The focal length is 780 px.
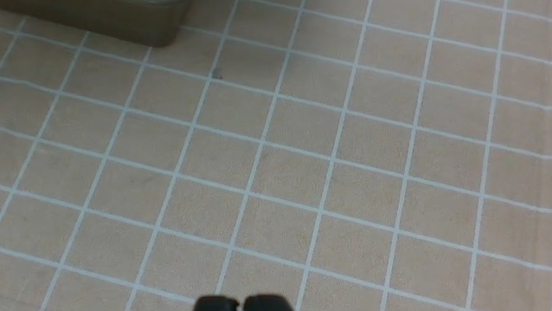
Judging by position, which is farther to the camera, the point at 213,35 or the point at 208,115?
the point at 213,35

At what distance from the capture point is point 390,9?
0.583 metres

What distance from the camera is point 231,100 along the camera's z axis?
0.533m

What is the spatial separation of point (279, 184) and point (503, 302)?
0.150 m

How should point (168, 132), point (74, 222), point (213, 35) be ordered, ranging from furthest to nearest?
point (213, 35) > point (168, 132) > point (74, 222)

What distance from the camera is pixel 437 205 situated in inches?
19.82

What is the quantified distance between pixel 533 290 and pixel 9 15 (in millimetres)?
397

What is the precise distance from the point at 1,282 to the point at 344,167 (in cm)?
22.5

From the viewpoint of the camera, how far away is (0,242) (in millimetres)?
468

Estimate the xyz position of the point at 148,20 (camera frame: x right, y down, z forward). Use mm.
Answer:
(-83, -88, 508)

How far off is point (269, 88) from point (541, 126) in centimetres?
18.2

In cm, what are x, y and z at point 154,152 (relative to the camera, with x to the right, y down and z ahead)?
(-7.9, -0.2, 50.8)

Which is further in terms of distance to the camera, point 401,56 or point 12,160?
point 401,56

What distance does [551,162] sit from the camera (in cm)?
52.6

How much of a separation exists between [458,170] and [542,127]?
0.068 m

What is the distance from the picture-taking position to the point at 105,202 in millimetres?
487

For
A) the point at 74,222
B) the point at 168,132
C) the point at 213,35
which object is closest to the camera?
the point at 74,222

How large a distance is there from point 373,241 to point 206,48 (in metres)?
0.180

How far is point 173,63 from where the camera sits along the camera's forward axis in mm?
545

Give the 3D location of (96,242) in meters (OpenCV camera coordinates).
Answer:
(-0.110, 0.054, 0.473)

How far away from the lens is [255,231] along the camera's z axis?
1.591 feet

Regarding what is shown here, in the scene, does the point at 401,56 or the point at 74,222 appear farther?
the point at 401,56

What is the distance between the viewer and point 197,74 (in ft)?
1.778
